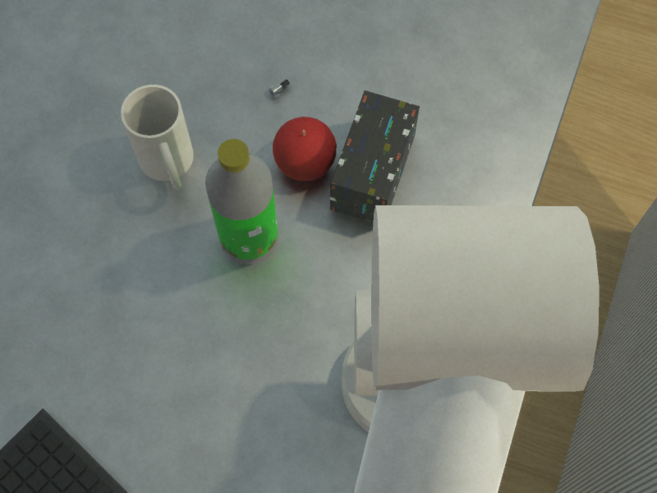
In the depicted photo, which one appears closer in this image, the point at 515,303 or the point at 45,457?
the point at 515,303

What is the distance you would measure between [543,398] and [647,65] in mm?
739

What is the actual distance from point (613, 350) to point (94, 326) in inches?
36.34

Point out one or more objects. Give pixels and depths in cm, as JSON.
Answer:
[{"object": "box", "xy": [373, 155], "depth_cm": 116.1}, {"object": "mug", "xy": [156, 118], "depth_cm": 121.8}]

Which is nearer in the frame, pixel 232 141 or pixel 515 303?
pixel 515 303

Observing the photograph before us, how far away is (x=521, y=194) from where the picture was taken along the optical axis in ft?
4.017

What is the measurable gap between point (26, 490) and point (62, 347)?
0.161 metres

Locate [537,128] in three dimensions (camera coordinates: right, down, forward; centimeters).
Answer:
(25.3, -14.3, 125.7)

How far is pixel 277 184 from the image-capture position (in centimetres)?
122.9

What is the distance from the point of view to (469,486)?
55.0cm

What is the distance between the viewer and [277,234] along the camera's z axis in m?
1.184

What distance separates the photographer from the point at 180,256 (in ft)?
3.922

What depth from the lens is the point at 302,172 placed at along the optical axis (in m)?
1.184

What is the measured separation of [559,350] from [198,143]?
0.796 meters

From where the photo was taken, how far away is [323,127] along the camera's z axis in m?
1.188

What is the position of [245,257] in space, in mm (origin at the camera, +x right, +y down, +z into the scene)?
(-94, 13, 1173)

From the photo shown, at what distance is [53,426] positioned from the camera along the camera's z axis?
3.639 feet

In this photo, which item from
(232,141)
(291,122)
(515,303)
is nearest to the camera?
(515,303)
